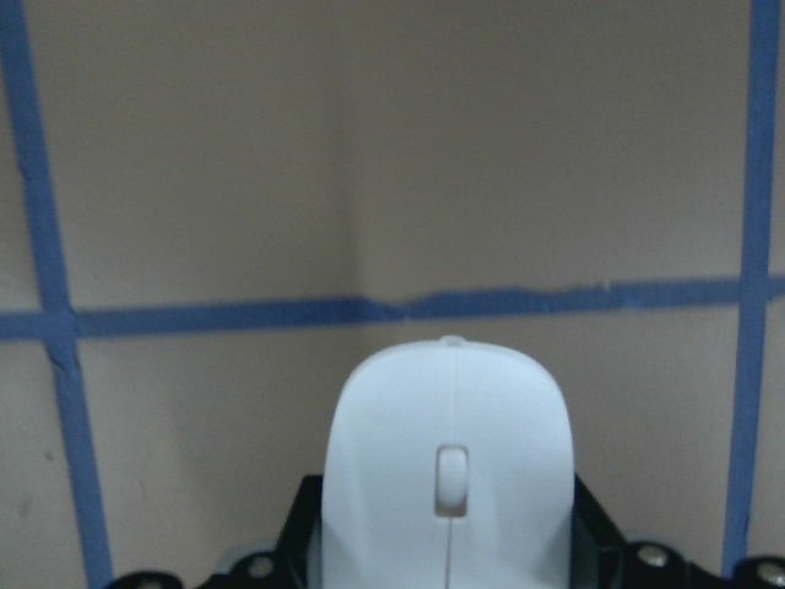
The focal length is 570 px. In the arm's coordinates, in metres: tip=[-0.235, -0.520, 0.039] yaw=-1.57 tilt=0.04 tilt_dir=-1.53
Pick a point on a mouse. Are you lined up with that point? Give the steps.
Mouse: pixel (448, 490)
Going straight down, the gripper lands at: (436, 499)
Error right in the image ≈ 0.000 m
Error up in the image ≈ 0.016 m
Image right, in the arm's axes = (cos(yaw), sin(yaw)) = (cos(-1.57), sin(-1.57)) = (0.001, -1.000)
Image up, in the arm's axes = (-sin(yaw), cos(yaw)) = (1.000, 0.001)
Move = error right * image right + error up * image up = 0.000 * (0.001, -1.000) + 0.016 * (1.000, 0.001) = (0.016, 0.000) m
Goal = tip + move = (-0.235, -0.520) + (0.016, 0.000) = (-0.219, -0.520) m
Distance to move = sqrt(0.016^2 + 0.000^2) = 0.016 m
Lined up (within 0.02 m)? 0.016 < 0.02, so yes
